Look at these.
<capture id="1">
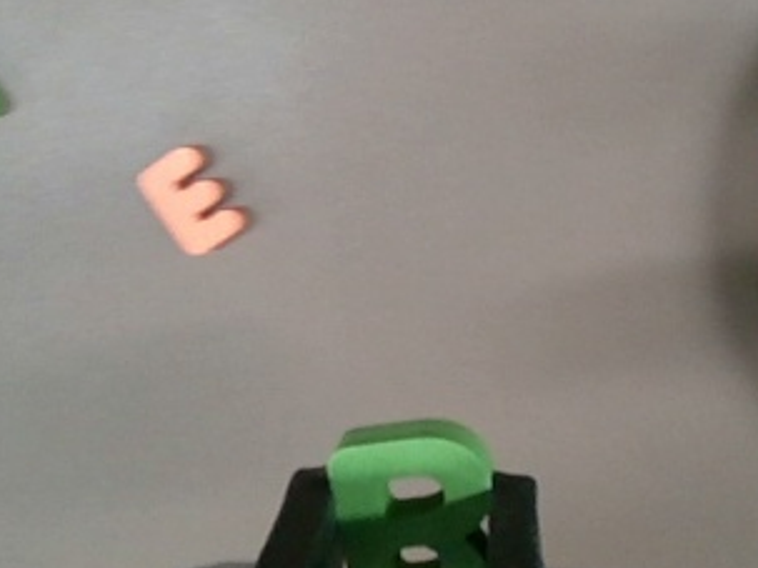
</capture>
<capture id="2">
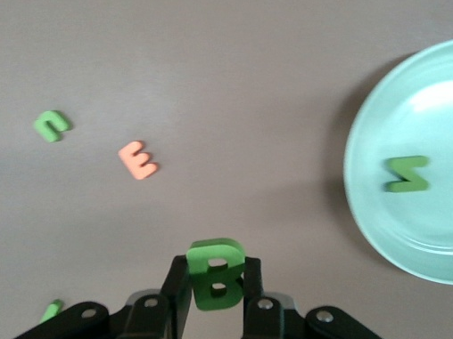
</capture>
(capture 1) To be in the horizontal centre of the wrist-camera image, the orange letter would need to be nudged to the right.
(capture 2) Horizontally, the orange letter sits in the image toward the left.
